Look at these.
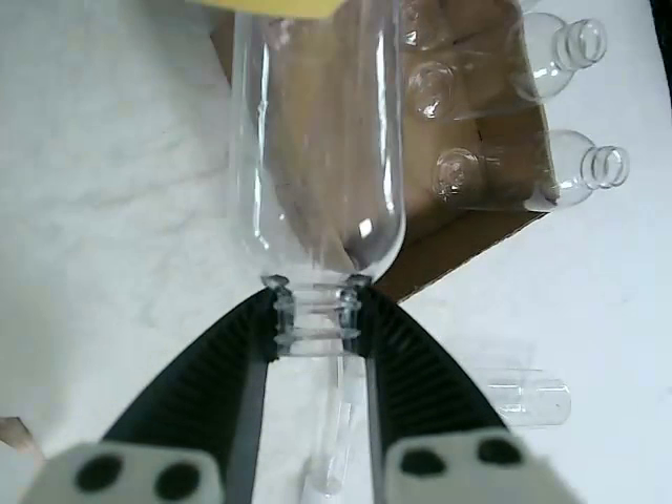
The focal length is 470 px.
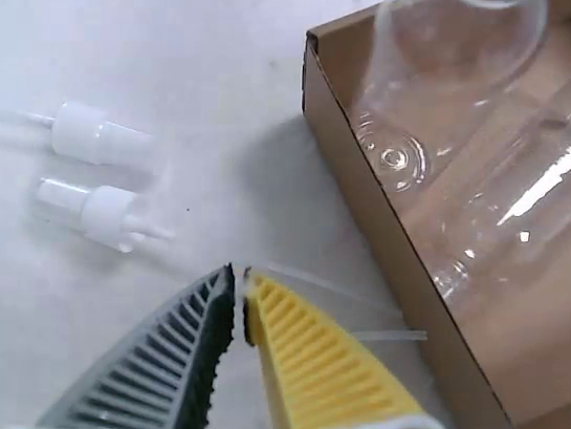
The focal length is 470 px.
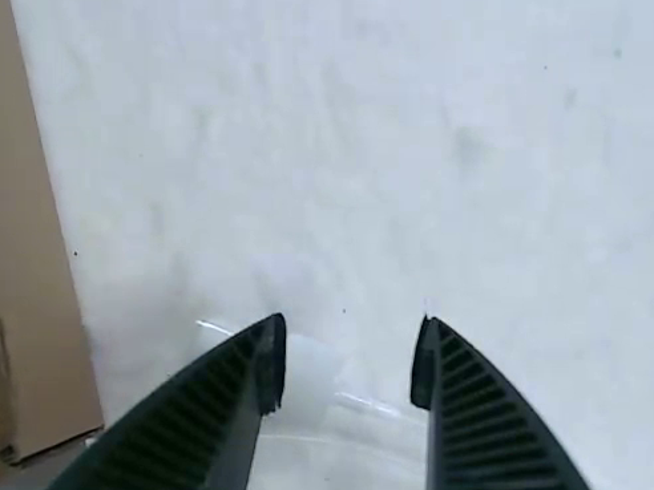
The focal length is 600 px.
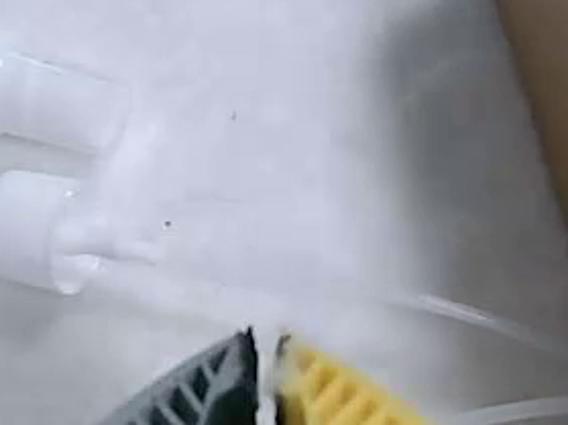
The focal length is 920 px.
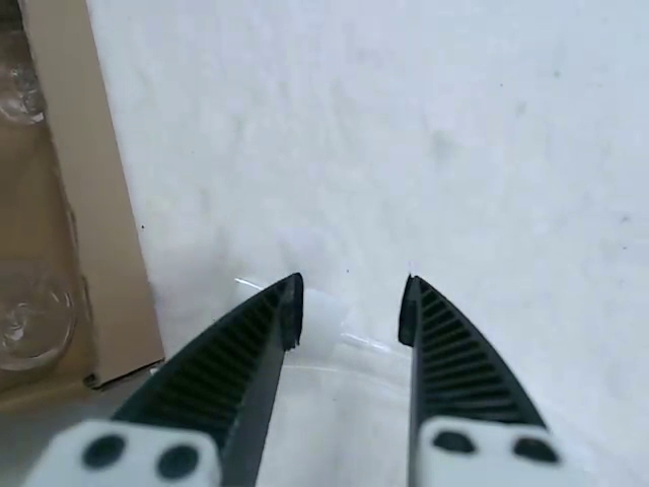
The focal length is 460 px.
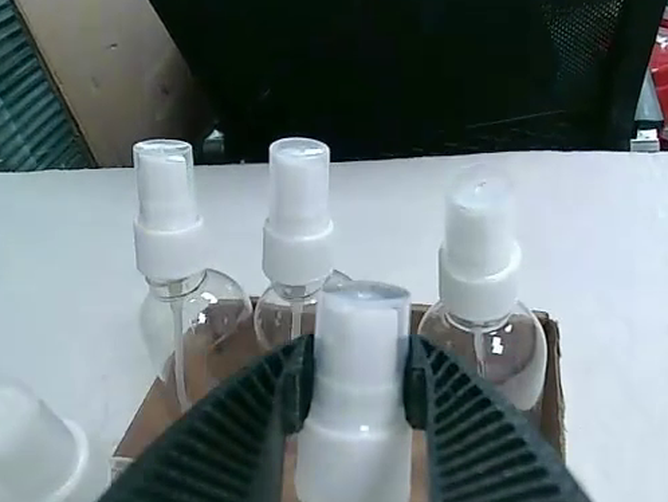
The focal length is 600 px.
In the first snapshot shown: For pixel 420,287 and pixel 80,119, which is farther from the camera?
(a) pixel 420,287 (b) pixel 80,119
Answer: (a)
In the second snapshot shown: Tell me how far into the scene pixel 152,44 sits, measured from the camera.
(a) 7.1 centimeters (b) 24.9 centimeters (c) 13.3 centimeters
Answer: (b)
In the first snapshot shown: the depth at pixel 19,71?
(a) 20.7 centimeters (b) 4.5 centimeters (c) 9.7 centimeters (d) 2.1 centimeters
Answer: (a)
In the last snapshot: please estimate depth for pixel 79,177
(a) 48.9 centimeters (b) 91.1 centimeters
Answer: (a)
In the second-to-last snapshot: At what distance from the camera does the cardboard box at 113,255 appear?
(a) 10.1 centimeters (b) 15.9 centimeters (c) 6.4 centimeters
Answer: (b)
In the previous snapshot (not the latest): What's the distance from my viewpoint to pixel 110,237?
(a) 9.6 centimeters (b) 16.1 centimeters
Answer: (b)
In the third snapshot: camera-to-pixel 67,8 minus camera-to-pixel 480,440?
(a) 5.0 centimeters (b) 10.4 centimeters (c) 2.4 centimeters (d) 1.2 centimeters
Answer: (b)
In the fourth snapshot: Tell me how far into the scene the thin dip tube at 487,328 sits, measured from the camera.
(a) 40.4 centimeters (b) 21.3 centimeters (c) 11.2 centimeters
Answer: (b)
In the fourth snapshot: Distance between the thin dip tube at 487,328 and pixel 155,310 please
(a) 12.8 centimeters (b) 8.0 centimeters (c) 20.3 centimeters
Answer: (b)
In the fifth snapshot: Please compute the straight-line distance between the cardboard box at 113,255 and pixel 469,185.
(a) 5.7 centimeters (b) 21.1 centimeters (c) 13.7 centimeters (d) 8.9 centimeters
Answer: (c)
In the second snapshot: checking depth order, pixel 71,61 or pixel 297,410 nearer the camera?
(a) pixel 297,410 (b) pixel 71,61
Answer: (a)
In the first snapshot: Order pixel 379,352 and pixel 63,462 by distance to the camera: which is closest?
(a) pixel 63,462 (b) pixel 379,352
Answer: (a)
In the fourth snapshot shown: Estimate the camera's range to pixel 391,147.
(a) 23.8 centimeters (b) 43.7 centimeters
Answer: (a)
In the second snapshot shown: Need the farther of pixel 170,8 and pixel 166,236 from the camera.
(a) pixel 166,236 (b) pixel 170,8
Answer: (b)
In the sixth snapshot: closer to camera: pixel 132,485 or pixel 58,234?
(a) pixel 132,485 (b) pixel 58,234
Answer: (a)
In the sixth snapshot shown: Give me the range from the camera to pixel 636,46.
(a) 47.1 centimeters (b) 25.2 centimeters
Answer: (a)
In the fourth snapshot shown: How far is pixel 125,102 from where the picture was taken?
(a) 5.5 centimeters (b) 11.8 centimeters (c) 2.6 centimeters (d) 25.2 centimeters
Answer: (d)
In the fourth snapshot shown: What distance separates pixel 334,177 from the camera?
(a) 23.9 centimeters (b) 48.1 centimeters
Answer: (a)
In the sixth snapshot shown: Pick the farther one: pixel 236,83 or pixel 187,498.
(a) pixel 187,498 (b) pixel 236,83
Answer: (b)
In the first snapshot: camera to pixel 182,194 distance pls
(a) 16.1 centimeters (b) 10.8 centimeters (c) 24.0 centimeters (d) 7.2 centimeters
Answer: (c)
